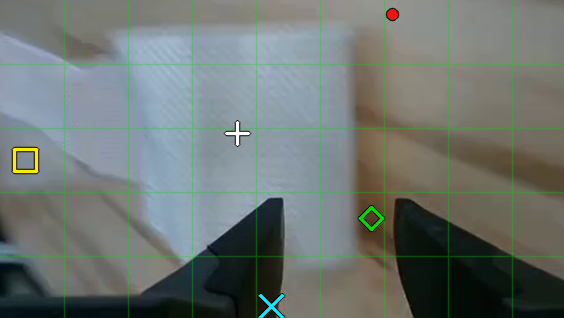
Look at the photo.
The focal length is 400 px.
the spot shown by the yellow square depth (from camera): 43 centimetres
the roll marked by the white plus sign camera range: 14 centimetres
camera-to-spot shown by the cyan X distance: 9 centimetres
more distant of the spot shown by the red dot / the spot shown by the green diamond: the spot shown by the green diamond
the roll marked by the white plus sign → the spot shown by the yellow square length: 38 centimetres
